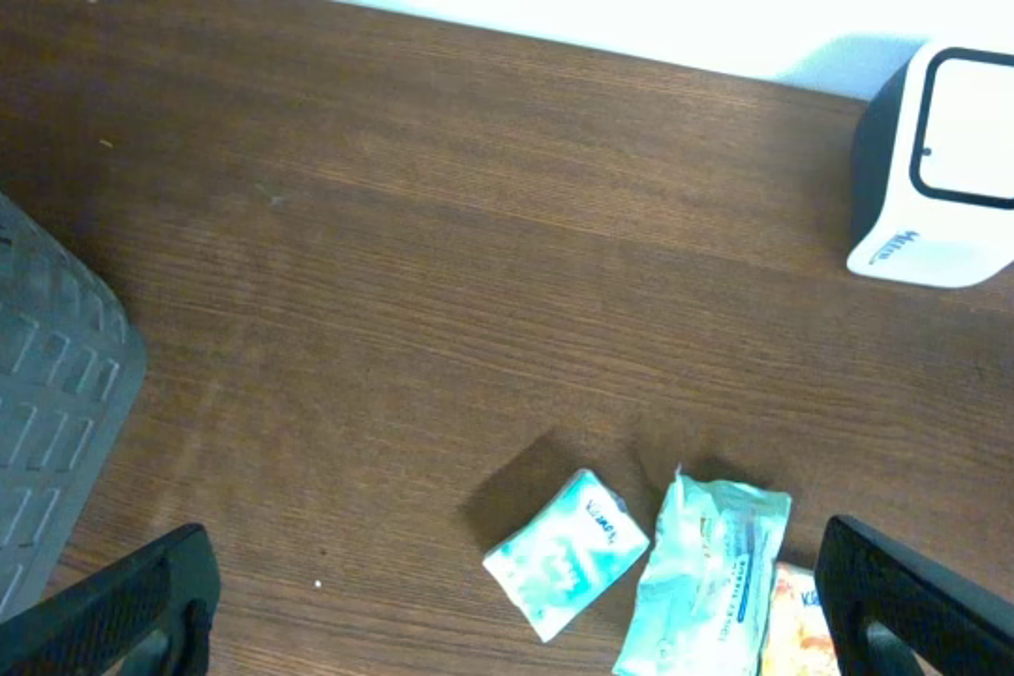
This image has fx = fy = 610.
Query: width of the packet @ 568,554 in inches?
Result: 2.0
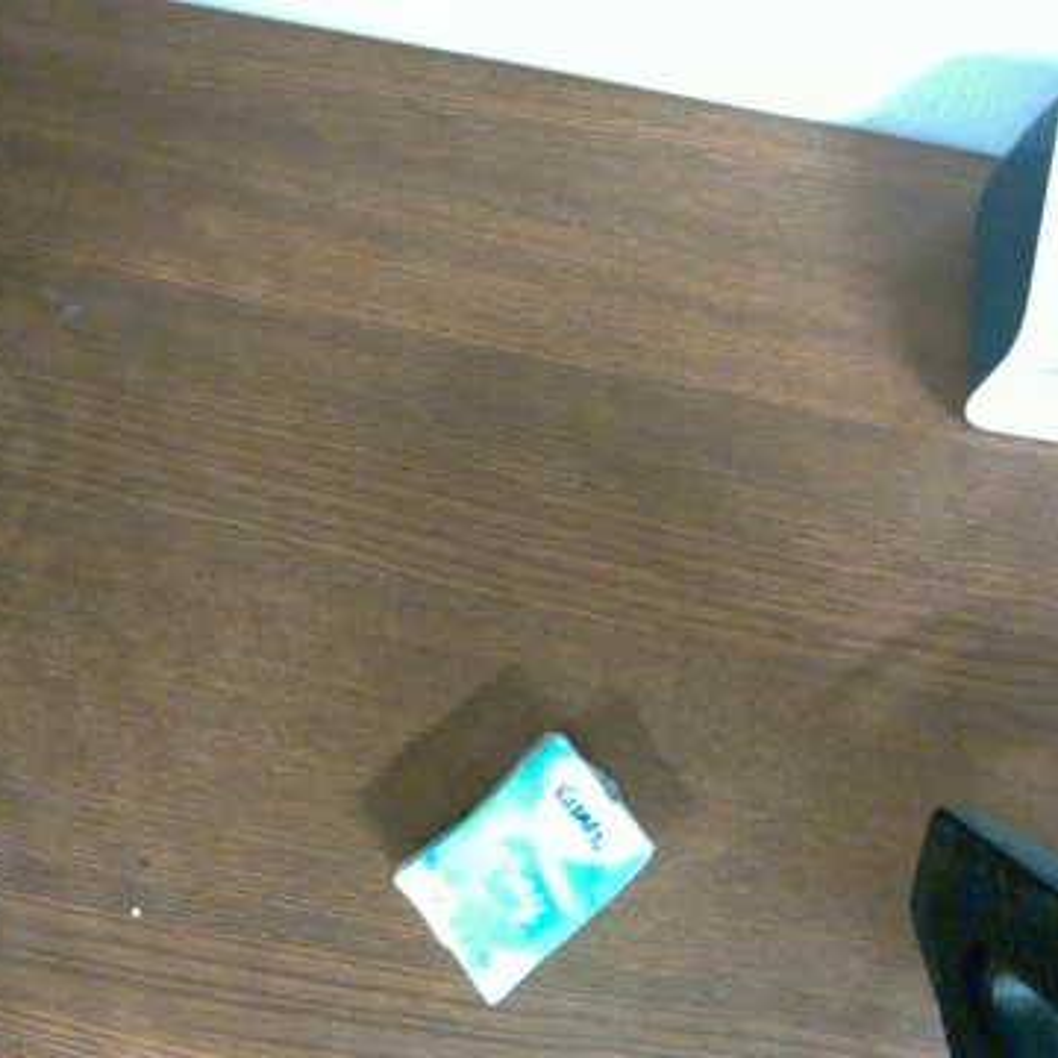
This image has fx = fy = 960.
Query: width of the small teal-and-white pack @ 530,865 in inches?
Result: 2.0
